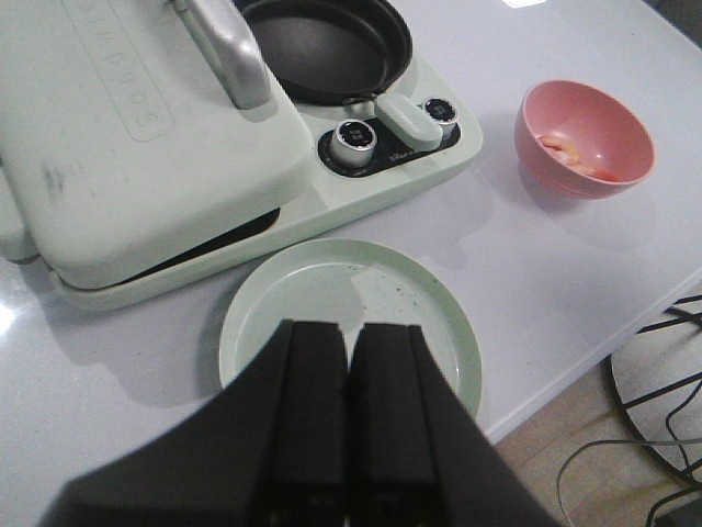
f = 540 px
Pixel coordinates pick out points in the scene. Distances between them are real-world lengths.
What is the Euclidean distance between point <671, 352> and point <66, 182>?
Answer: About 153.5 cm
How far away from the viewer does point <339, 366> sit?
Answer: About 9.8 cm
Say the depth of point <441, 167>.
Answer: About 43.6 cm
